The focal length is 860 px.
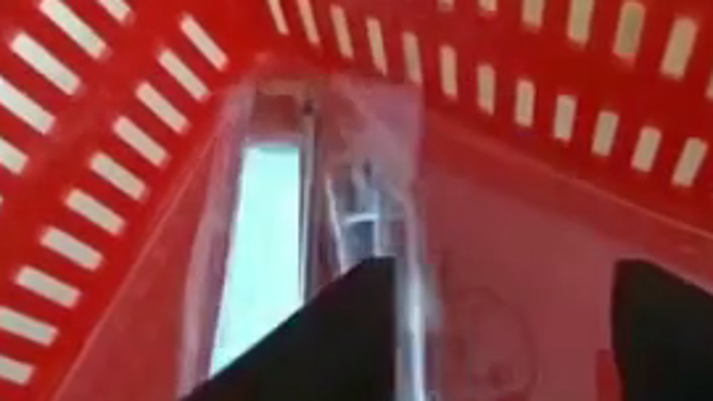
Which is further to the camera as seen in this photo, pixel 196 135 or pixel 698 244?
pixel 196 135

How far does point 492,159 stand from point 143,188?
0.203 ft

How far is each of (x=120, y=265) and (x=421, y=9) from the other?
0.069 m

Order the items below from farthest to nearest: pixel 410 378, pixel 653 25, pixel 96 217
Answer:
pixel 96 217, pixel 410 378, pixel 653 25

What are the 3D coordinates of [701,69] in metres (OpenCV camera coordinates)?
(0.047, -0.018, 0.111)

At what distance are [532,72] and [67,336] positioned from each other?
89 millimetres

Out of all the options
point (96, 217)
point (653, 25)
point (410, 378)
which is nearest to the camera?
point (653, 25)

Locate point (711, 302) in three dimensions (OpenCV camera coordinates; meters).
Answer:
(0.037, 0.011, 0.088)

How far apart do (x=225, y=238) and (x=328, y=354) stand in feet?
0.235

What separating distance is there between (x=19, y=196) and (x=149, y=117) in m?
0.026

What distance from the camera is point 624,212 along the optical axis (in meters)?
0.142

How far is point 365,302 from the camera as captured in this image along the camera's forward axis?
93mm

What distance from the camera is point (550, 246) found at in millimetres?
143

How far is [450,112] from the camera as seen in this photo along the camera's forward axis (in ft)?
0.495

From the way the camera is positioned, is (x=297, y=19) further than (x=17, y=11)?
Yes

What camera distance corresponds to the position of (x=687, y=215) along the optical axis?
5.45 inches

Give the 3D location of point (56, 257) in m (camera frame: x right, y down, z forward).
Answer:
(-0.048, 0.009, 0.144)

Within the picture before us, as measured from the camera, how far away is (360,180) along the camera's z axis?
0.146 meters

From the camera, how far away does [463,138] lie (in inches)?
5.98

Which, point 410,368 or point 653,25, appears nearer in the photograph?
point 653,25

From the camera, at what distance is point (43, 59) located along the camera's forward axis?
0.552ft

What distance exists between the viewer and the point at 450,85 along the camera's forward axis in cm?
14.6

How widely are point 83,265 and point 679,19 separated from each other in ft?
0.350
